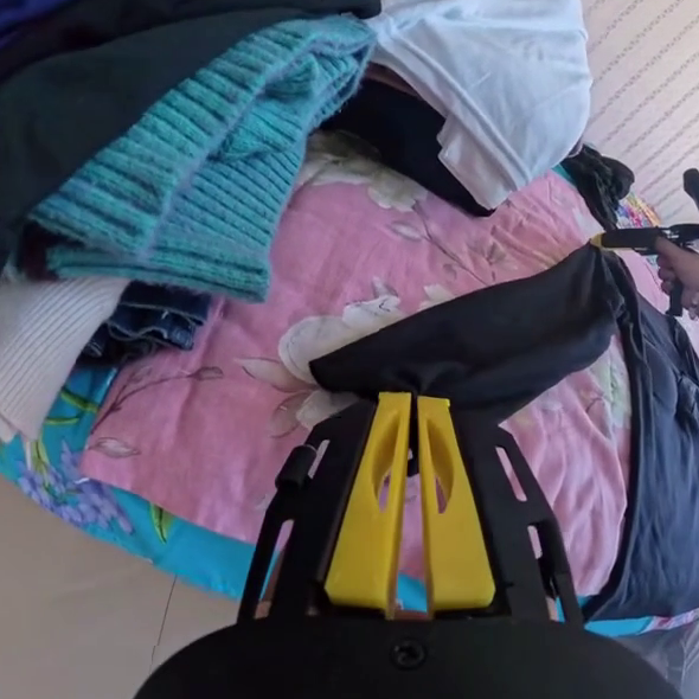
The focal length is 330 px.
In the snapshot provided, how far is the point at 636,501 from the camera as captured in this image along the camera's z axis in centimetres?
24.1

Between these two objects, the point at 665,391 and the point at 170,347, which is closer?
the point at 170,347

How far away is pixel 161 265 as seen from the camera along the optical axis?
0.13 meters

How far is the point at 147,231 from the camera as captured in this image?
10.7cm

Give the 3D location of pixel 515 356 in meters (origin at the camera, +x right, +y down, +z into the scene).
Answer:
(0.135, 0.003, 0.248)

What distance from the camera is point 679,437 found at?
1.082 ft

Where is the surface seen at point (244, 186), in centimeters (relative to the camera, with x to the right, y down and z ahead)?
(-6.1, -9.0, 17.4)

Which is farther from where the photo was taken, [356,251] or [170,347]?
[356,251]

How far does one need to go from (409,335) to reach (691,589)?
58.4 cm

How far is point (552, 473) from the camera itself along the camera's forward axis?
235mm

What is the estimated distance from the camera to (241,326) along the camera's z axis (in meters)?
0.21

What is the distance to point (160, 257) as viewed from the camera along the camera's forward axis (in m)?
0.13

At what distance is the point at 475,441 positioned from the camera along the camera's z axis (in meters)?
0.09

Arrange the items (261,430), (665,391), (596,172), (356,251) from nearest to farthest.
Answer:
(261,430) → (356,251) → (665,391) → (596,172)

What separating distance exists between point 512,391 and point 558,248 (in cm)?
30.1

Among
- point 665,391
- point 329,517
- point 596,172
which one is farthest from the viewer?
point 596,172

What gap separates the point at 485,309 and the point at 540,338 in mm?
66

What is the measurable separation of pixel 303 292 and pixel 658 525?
1.512 ft

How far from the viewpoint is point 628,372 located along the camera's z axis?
0.35m

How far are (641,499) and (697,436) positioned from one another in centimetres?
30.1

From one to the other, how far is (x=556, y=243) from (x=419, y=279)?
11.36 inches

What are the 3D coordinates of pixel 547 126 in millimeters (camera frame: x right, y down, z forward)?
(177, -228, 247)
